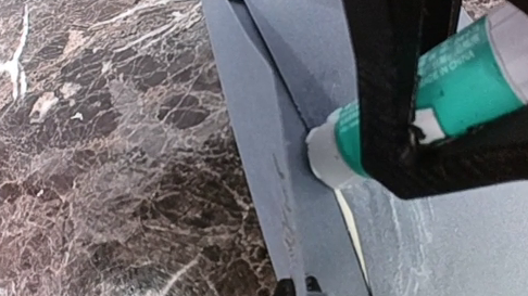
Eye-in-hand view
Q1. Which side of the image would the white cap at <326, 162> move toward on its way to the white-and-green glue stick at <505, 62>, the left or the right?
A1. right

Q2. Judging by the image, which way, down or up, should the white cap at <326, 162> go to reach the white-and-green glue stick at <505, 62>?
A2. up

Q3. To reach the white-and-green glue stick at <505, 62>, which is stationary, would the white cap at <326, 162> move closer to the camera or farther from the camera?
A3. closer

